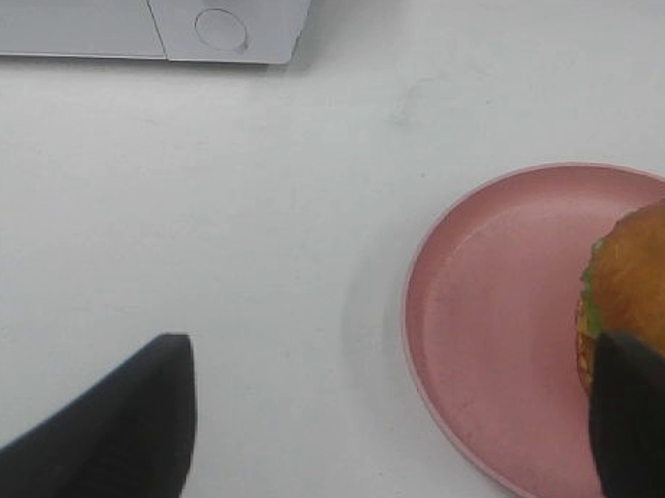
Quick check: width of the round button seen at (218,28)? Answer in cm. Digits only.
3.5
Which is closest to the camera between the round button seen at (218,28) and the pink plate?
pink plate
